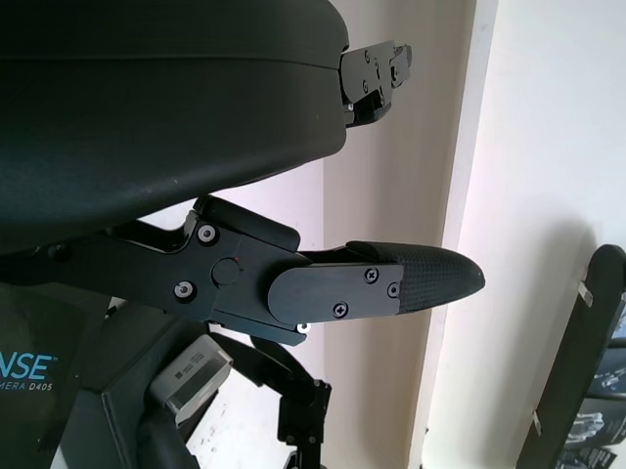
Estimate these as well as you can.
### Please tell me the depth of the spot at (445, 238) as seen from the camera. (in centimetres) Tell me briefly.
Close to 67.7 cm.

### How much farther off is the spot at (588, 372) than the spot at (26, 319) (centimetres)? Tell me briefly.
Approximately 61.9 cm.

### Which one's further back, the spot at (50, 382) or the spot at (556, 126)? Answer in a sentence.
I'd go with the spot at (556, 126).

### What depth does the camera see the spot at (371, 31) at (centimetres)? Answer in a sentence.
I'd estimate 61.1 cm.

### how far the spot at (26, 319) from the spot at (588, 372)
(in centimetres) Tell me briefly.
Looks like 93.5 cm.

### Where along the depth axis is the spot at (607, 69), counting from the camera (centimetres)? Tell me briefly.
Approximately 56.6 cm.

